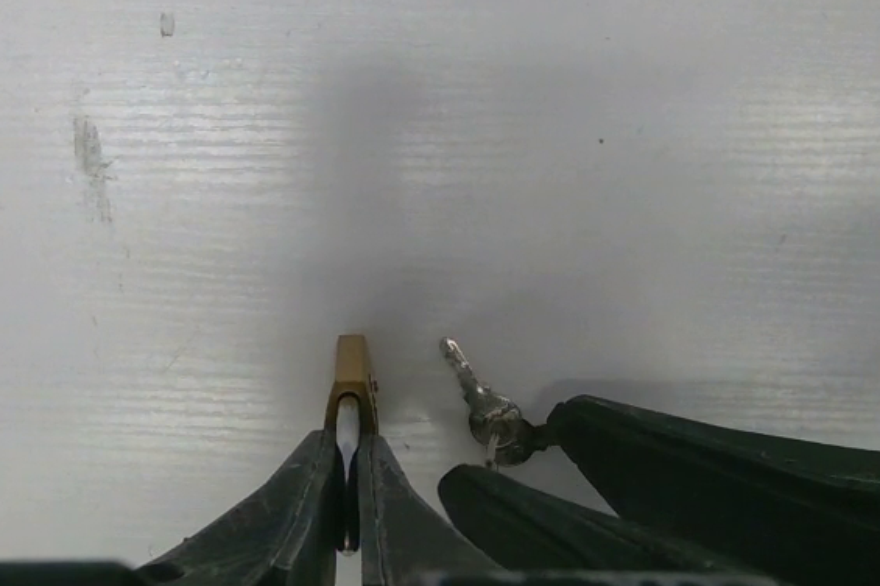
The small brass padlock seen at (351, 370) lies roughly 0.018 meters from the fingertips.
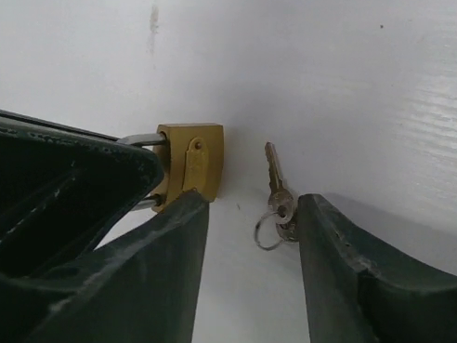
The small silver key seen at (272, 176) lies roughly 0.024 meters from the fingertips.
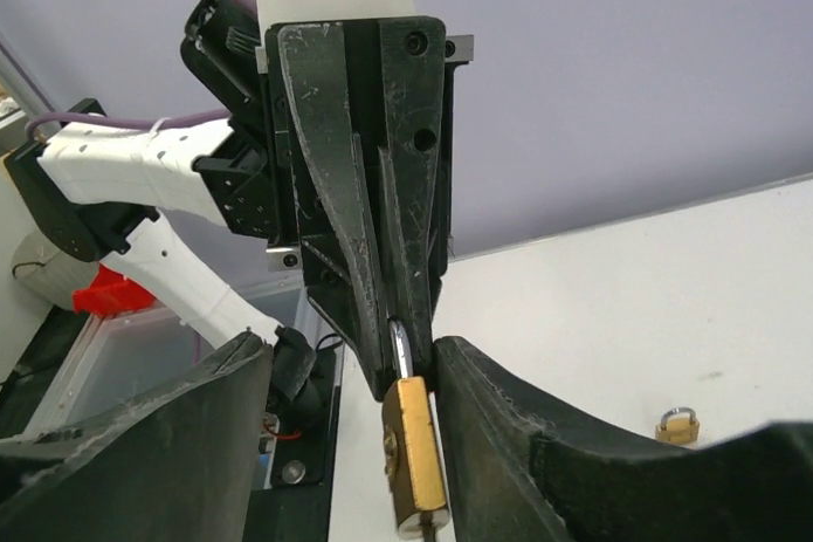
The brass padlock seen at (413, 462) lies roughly 0.046 meters from the fingertips.
